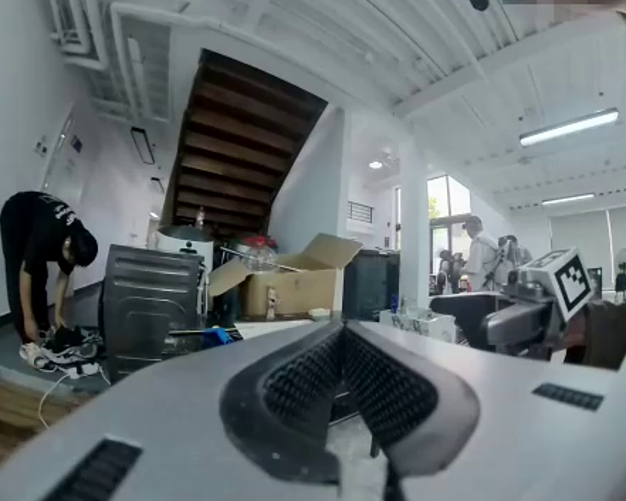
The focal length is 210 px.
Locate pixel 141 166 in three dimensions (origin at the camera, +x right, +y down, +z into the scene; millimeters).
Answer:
(-3659, -1610, 3706)

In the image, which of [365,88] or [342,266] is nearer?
[342,266]

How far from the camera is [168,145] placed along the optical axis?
125.19 inches

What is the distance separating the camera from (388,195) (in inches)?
240.21

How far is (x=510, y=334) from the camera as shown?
153 millimetres

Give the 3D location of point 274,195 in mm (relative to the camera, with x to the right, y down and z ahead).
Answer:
(-526, -736, 2811)

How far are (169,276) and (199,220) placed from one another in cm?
106.6

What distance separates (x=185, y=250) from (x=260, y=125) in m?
1.48

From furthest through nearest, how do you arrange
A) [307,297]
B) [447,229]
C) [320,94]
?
1. [447,229]
2. [320,94]
3. [307,297]

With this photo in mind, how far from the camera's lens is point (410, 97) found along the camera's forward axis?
1724 mm

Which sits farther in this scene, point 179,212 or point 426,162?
point 179,212

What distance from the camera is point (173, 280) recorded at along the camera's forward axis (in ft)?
3.66

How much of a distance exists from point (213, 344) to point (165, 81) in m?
2.72

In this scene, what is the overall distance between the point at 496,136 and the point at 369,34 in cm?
224.2

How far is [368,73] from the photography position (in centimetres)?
155.4

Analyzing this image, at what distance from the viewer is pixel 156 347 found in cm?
77.8

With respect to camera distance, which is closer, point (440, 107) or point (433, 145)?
point (440, 107)

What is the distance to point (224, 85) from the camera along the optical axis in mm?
1639

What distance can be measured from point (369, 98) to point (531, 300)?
7.127ft

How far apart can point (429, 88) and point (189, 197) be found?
121.37 inches

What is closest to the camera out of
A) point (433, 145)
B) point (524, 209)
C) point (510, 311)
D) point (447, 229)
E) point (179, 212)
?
point (510, 311)

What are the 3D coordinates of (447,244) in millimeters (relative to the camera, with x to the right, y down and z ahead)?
(4649, -91, 6572)

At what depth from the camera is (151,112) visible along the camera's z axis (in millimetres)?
1973
